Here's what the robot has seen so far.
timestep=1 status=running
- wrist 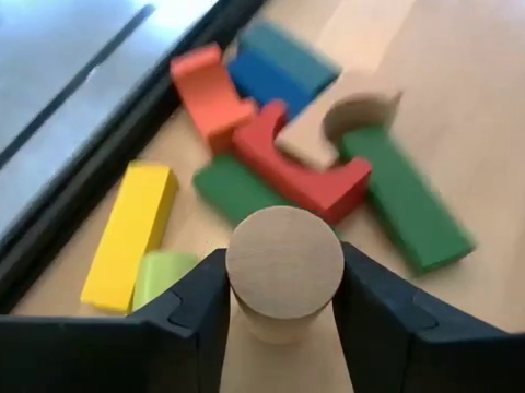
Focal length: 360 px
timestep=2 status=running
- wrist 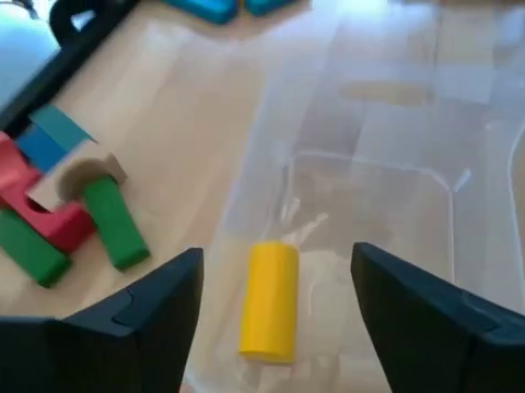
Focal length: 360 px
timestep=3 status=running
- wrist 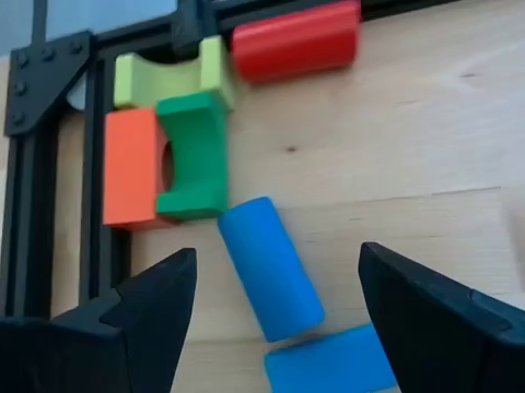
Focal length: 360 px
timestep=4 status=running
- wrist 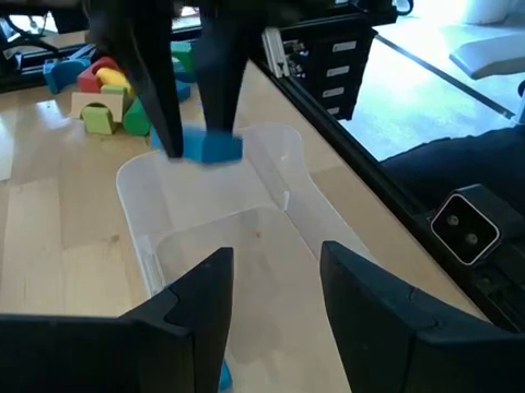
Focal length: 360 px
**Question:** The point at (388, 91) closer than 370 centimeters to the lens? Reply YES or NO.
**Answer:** YES

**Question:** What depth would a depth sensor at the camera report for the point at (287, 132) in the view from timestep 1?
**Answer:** 16.8 centimeters

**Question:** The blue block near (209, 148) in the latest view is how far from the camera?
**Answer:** 17.8 centimeters

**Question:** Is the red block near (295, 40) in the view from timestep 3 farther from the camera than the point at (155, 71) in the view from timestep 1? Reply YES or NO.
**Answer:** NO

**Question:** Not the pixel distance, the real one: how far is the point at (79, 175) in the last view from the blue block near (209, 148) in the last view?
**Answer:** 23.2 centimeters

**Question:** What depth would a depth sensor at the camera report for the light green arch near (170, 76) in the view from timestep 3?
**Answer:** 19.6 centimeters

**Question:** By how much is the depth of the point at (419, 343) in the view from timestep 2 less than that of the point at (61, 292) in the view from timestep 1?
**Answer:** 9.8 centimeters

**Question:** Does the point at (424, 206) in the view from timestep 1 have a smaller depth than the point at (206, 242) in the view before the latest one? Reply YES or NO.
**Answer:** YES

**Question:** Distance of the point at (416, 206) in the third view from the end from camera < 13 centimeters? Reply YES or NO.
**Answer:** NO

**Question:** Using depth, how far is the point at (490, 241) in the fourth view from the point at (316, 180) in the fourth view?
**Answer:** 15.2 centimeters

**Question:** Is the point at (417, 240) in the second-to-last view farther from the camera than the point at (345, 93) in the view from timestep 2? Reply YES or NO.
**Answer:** NO

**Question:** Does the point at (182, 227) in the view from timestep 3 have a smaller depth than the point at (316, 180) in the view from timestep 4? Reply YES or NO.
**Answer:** YES

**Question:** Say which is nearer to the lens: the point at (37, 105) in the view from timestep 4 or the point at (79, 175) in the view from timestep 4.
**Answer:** the point at (79, 175) in the view from timestep 4

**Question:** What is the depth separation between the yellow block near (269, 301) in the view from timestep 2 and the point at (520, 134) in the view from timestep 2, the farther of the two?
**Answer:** 9.4 centimeters

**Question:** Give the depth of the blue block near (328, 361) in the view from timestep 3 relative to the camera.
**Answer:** 15.9 centimeters

